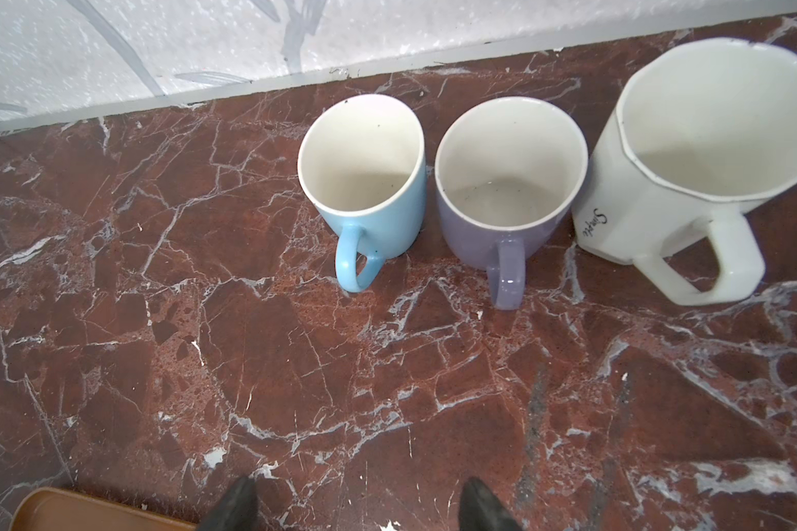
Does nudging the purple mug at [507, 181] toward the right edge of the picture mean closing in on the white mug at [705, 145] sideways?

yes

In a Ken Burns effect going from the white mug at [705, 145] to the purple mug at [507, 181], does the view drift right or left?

left

